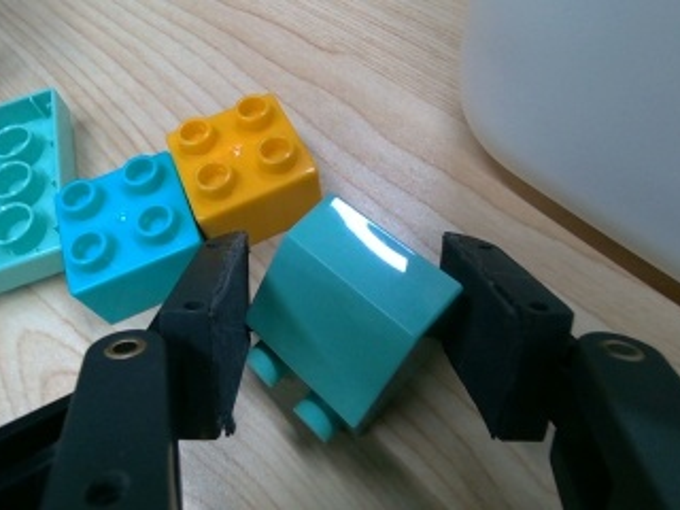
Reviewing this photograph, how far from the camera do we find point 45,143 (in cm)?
13.9

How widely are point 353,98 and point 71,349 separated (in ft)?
0.359

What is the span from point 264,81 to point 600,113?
104 mm

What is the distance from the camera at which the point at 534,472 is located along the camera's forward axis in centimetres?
9.4

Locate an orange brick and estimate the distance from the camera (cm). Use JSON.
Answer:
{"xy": [245, 160], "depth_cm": 11.3}

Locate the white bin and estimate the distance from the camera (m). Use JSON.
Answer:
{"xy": [623, 128], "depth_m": 0.086}

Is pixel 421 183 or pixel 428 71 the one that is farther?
pixel 428 71

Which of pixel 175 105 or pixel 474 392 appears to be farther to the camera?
pixel 175 105

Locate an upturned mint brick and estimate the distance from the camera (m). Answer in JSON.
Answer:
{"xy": [7, 192], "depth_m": 0.129}

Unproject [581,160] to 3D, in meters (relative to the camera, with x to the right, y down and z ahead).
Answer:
(0.049, -0.019, 0.098)

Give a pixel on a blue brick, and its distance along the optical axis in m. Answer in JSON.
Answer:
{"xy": [117, 228], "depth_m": 0.106}

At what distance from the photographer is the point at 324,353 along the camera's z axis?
0.081 m

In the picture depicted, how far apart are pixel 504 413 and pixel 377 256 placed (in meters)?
0.032

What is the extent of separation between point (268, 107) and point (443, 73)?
0.214 feet

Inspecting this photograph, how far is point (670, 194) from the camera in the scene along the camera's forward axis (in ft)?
0.290

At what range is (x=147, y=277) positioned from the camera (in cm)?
10.5

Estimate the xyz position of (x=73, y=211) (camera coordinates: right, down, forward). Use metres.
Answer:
(-0.063, -0.010, 0.105)

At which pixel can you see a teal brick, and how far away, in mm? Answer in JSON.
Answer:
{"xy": [347, 309], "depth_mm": 77}

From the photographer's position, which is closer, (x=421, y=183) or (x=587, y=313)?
(x=587, y=313)

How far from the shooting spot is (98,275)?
0.329 feet

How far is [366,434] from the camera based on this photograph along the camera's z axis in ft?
0.325

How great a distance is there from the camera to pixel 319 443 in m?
0.099
